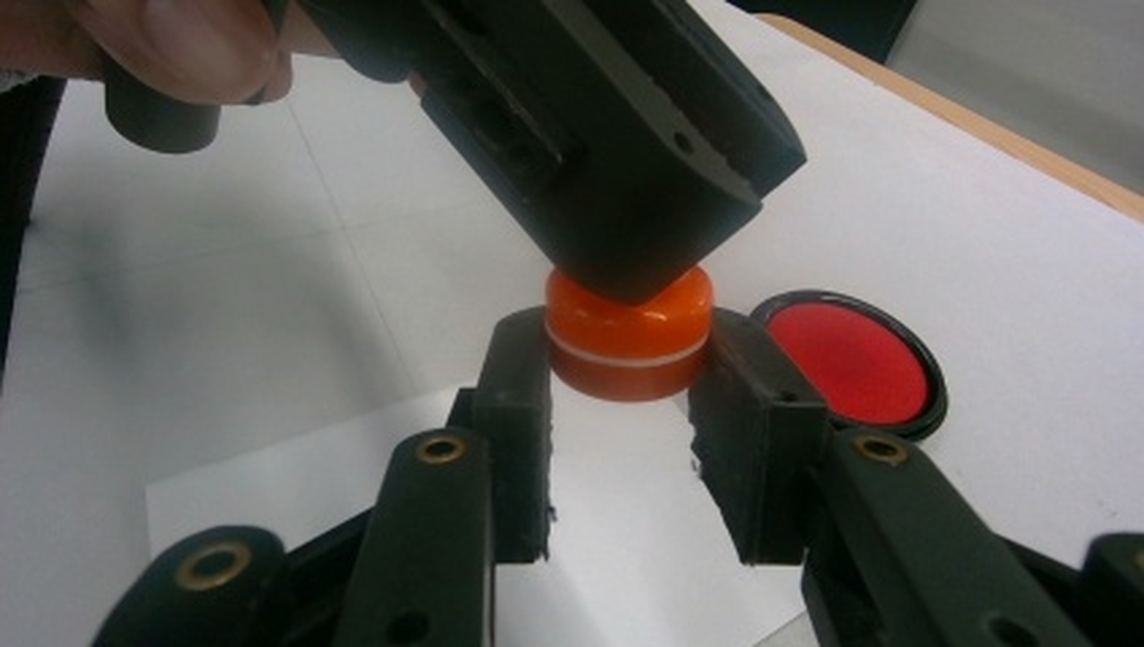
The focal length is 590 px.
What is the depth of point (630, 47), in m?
0.086
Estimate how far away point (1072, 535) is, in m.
0.174
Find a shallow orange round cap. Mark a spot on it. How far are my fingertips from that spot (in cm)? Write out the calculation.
Where the fingertips would meet: at (617, 356), depth ≈ 11.2 cm
Shallow orange round cap: at (624, 346), depth ≈ 8.5 cm
Ahead = object depth - fingertip depth = 8.5 - 11.2 = -2.7 cm
Right of the fingertips ≈ -0.1 cm
Down from the fingertips ≈ -0.3 cm
Distance = sqrt(ahead^2 + right^2 + down^2) = sqrt((-2.7)^2 + (-0.1)^2 + (-0.3)^2) = 2.7 cm
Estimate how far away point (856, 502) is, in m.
0.061
